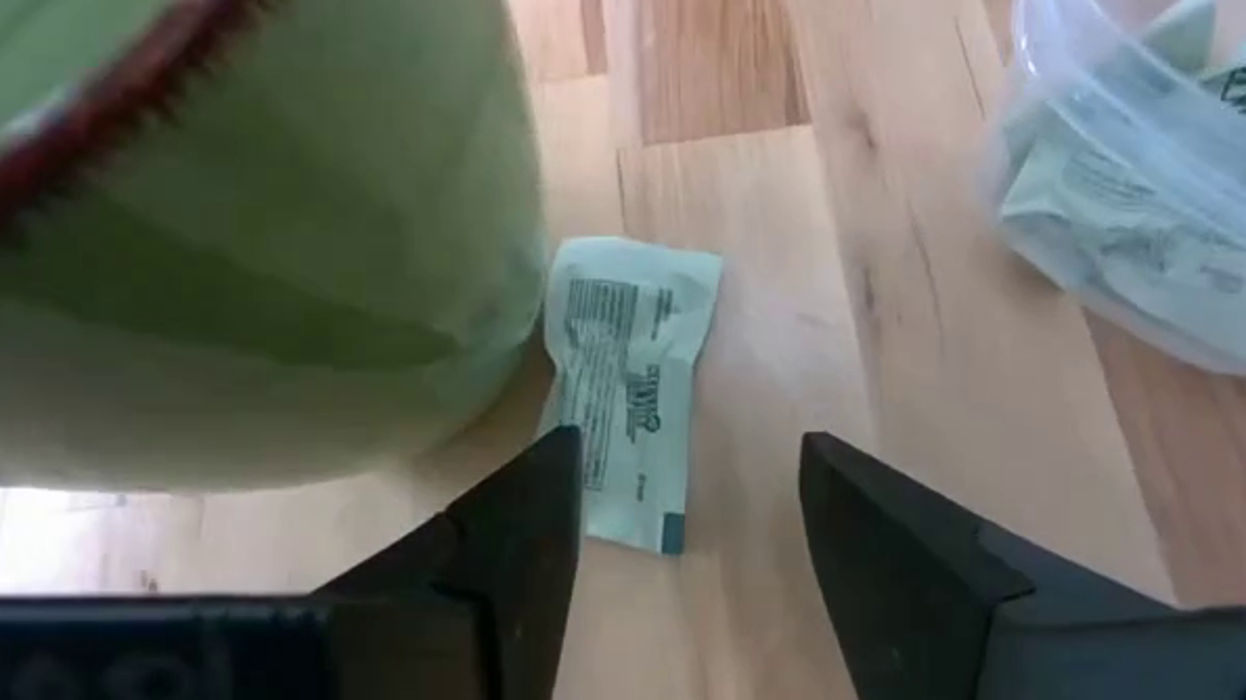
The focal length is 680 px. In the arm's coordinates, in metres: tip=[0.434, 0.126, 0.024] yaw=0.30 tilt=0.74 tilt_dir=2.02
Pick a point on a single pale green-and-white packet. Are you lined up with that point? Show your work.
Single pale green-and-white packet: pixel (633, 386)
Where the gripper would land if it went straight down: (710, 495)
Gap right in the picture ≈ -0.014 m
Gap up in the picture ≈ 0.021 m
Picture right, in the arm's axes = (cos(yaw), sin(yaw)) = (cos(0.30), sin(0.30)) = (0.955, 0.296)
Picture up, in the arm's axes = (-sin(yaw), cos(yaw)) = (-0.296, 0.955)
Move = gap right × picture right + gap up × picture up = -0.014 × (0.955, 0.296) + 0.021 × (-0.296, 0.955) = (-0.020, 0.016) m
Goal = tip + move = (0.434, 0.126) + (-0.020, 0.016) = (0.414, 0.142) m
Length of the move = √((-0.020)² + 0.016²) = 0.026 m
Lined up (within 0.02 m)? 0.026 ≥ 0.02, so no
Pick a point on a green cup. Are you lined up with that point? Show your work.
Green cup: pixel (214, 216)
Where the gripper would land if it went straight down: (710, 495)
Gap right in the picture ≈ -0.029 m
Gap up in the picture ≈ 0.003 m
Picture right, in the arm's axes = (cos(yaw), sin(yaw)) = (cos(0.30), sin(0.30)) = (0.955, 0.296)
Picture up, in the arm's axes = (-sin(yaw), cos(yaw)) = (-0.296, 0.955)
Move = gap right × picture right + gap up × picture up = -0.029 × (0.955, 0.296) + 0.003 × (-0.296, 0.955) = (-0.029, -0.006) m
Goal = tip + move = (0.434, 0.126) + (-0.029, -0.006) = (0.405, 0.120) m
Length of the move = √((-0.029)² + (-0.006)²) = 0.030 m
Lined up (within 0.02 m)? 0.030 ≥ 0.02, so no
